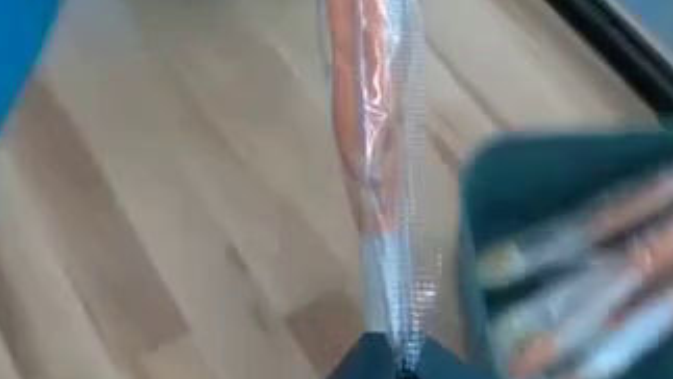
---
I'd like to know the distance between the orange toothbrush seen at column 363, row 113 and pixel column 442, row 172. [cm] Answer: They're about 30.5 cm apart.
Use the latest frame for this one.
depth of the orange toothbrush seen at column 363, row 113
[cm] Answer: I'd estimate 11.2 cm.
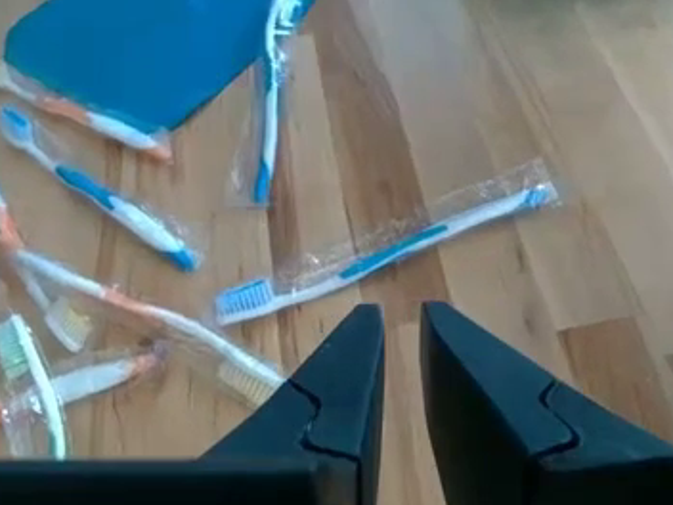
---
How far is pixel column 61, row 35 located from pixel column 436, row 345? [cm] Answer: The distance is about 46.2 cm.
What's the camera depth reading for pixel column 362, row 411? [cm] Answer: That's 6.8 cm.
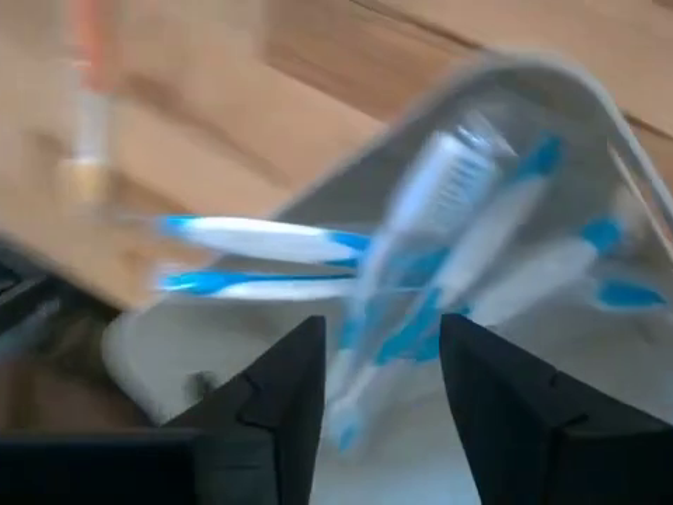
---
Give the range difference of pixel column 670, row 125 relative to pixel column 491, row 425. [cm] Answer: 8.3 cm behind.
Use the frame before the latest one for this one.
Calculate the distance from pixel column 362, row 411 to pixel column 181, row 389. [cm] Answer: approx 25.4 cm
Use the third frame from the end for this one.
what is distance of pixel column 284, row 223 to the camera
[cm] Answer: Its depth is about 38.9 cm.
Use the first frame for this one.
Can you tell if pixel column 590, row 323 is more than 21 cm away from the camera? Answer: Yes.
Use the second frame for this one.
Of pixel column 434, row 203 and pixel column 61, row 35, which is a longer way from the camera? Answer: Pixel column 61, row 35 is the farther one.
